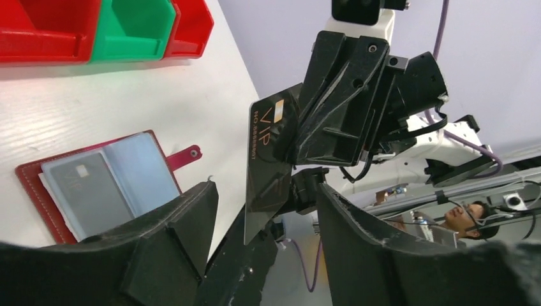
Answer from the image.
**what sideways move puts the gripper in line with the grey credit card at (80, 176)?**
left by 0.173 m

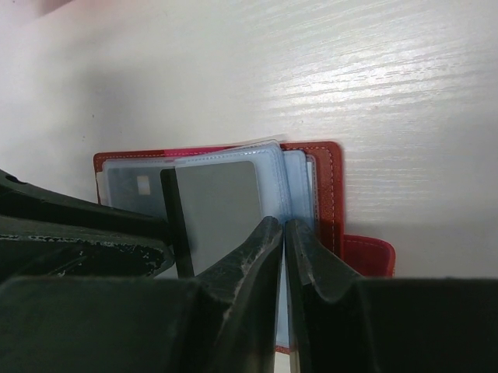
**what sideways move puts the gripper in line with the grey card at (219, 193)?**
left by 0.032 m

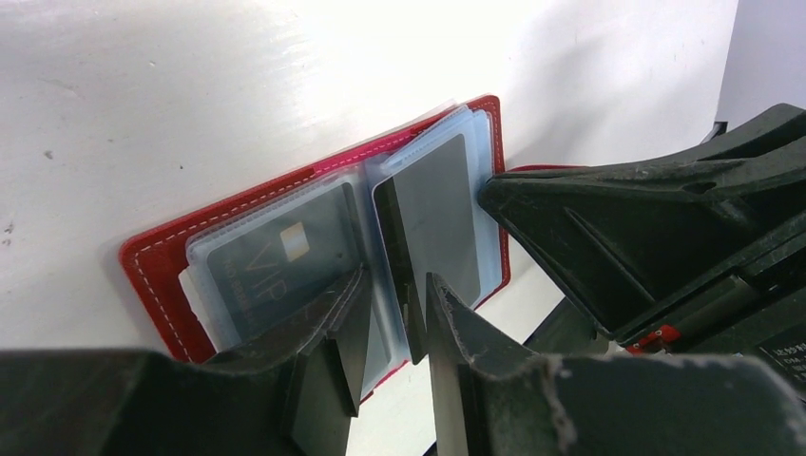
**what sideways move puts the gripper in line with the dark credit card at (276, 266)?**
left by 0.035 m

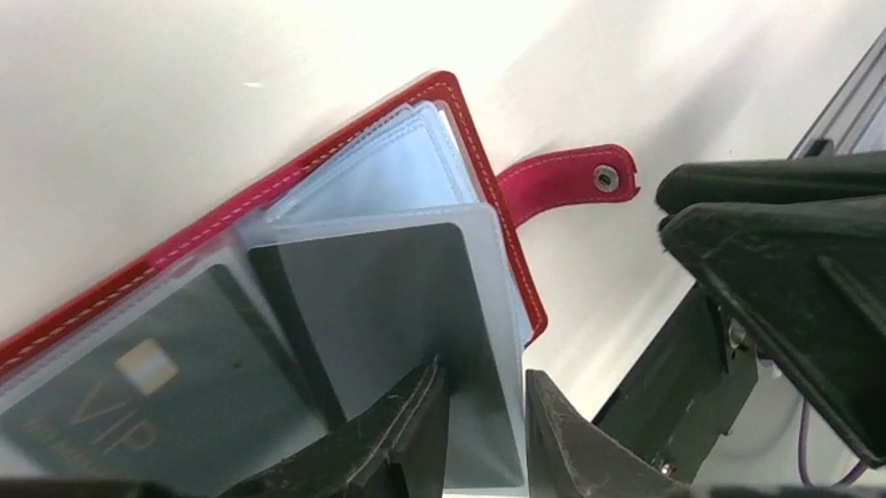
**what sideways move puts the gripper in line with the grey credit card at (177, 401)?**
left by 0.071 m

